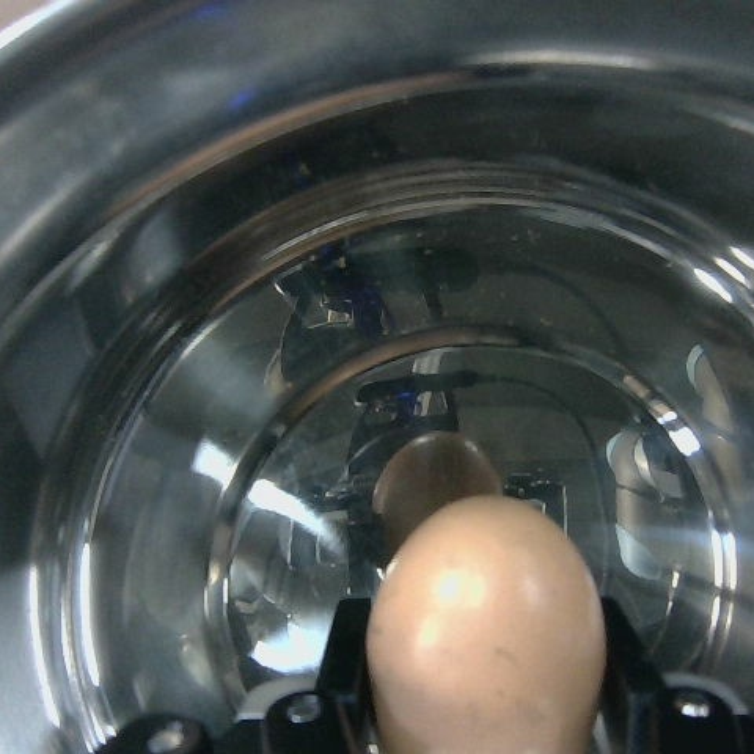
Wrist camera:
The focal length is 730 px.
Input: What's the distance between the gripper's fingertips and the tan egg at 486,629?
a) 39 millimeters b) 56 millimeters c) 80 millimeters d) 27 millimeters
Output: b
